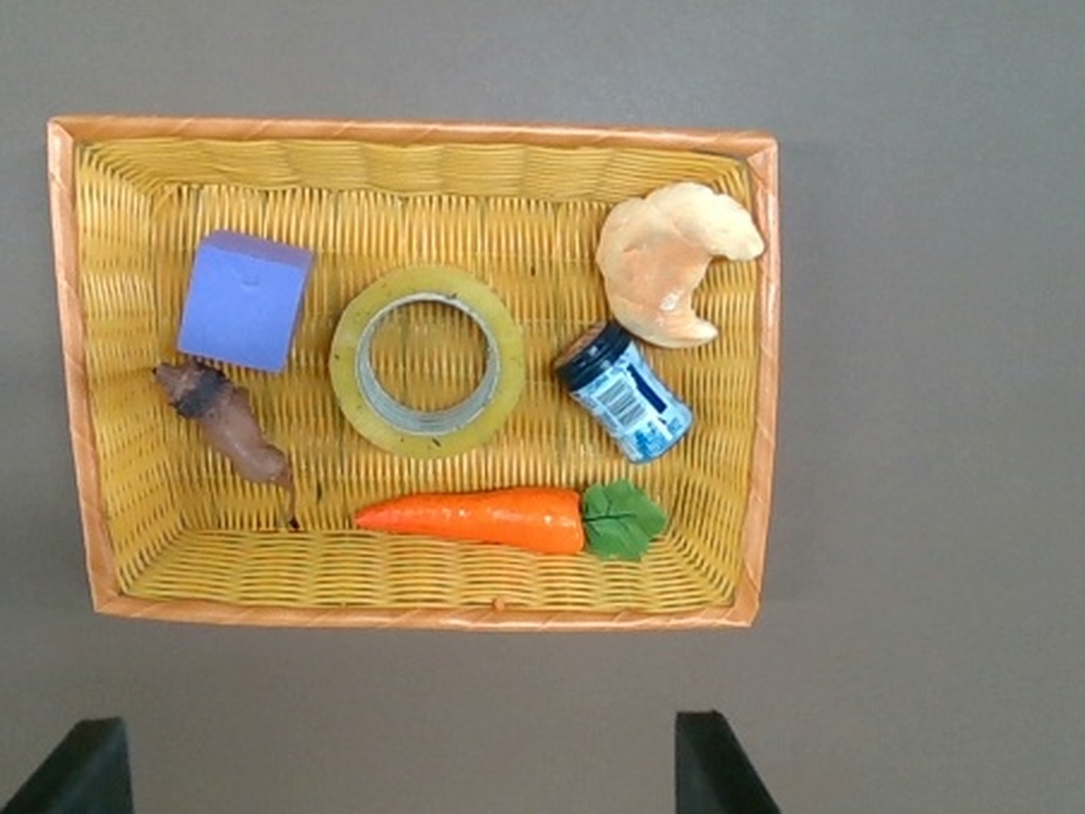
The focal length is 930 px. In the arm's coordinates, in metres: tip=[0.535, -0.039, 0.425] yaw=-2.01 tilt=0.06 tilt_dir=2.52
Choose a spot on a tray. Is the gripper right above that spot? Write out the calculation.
Tray: pixel (414, 133)
Going straight down, the gripper lands at: (449, 365)
Offset right in the image ≈ -0.015 m
Offset up in the image ≈ 0.135 m
Image right, in the arm's axes = (cos(yaw), sin(yaw)) = (cos(-2.01), sin(-2.01)) = (-0.425, -0.905)
Image up, in the arm's axes = (-sin(yaw), cos(yaw)) = (0.905, -0.425)
Move = offset right × image right + offset up × image up = -0.015 × (-0.425, -0.905) + 0.135 × (0.905, -0.425) = (0.129, -0.044) m
Goal = tip + move = (0.535, -0.039) + (0.129, -0.044) = (0.664, -0.083) m
Length of the move = √(0.129² + (-0.044)²) = 0.136 m
Lined up (within 0.02 m)? 0.136 ≥ 0.02, so no
